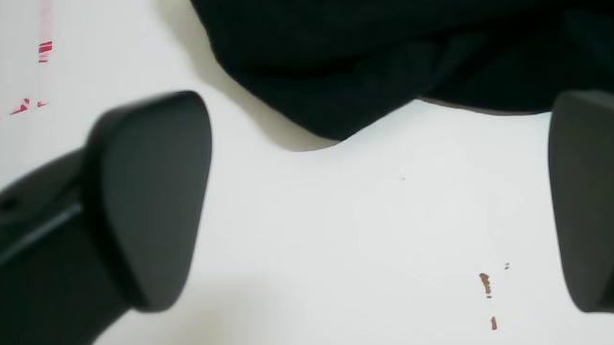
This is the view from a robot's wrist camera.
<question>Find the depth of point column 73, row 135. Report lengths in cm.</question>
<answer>31.6cm.</answer>
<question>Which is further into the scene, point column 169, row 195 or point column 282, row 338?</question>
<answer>Point column 282, row 338.</answer>
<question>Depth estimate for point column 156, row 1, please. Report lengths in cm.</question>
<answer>32.2cm.</answer>
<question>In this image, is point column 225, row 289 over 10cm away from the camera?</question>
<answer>Yes.</answer>
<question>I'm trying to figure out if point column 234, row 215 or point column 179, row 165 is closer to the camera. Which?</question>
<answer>Point column 179, row 165.</answer>
